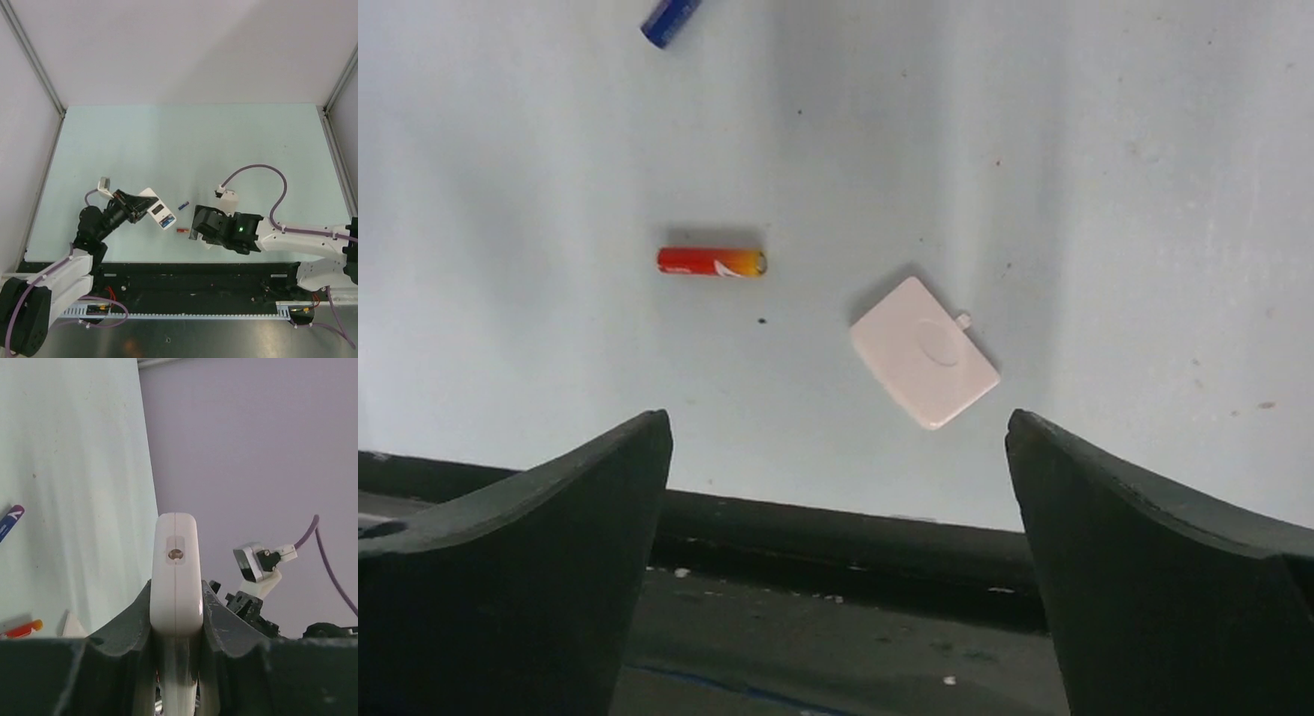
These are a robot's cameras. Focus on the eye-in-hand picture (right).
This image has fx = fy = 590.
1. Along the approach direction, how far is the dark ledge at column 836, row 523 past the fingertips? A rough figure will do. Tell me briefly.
About 3 cm, forward only.
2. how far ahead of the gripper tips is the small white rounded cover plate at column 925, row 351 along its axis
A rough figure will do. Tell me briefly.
Around 6 cm forward.
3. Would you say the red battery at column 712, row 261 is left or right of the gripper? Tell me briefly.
The red battery at column 712, row 261? left.
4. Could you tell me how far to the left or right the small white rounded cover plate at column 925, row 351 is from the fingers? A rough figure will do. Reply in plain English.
Roughly 3 cm to the right for the small white rounded cover plate at column 925, row 351.
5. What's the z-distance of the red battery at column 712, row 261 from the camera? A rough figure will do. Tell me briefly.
It's roughly 22 cm from the lens.
